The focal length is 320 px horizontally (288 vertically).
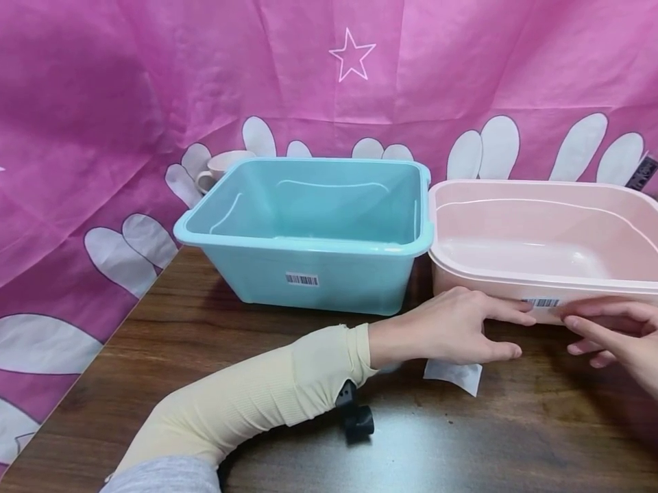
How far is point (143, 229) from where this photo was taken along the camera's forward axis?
1.633ft

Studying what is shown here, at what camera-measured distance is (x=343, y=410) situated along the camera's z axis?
0.929ft

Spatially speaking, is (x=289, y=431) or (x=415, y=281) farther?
(x=415, y=281)

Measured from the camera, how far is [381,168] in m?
0.449

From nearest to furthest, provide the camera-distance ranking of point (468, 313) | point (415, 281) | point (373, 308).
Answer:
point (468, 313), point (373, 308), point (415, 281)

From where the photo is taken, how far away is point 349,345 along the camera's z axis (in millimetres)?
282

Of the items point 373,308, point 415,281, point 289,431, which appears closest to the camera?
point 289,431

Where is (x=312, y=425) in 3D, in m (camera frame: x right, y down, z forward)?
(-0.015, 0.196, 0.313)

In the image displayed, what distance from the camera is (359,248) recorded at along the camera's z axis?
349 mm

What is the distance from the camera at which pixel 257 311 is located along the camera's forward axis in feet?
1.499

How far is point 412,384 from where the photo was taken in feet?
1.150

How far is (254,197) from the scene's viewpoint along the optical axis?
1.629ft

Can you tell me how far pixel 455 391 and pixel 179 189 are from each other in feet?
1.794

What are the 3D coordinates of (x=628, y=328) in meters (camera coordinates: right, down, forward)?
(0.302, 0.092, 0.297)

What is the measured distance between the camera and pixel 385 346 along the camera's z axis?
0.275 m

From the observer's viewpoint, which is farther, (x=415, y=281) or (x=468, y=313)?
(x=415, y=281)

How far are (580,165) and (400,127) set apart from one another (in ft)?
1.175

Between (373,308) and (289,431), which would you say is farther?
(373,308)

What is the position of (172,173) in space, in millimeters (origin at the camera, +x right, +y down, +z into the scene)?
(-266, -138, 560)

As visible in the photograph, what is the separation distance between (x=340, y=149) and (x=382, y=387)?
1.480 feet

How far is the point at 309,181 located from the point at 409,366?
318mm

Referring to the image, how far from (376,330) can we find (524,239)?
1.042 ft

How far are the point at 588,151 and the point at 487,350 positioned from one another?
52.4cm
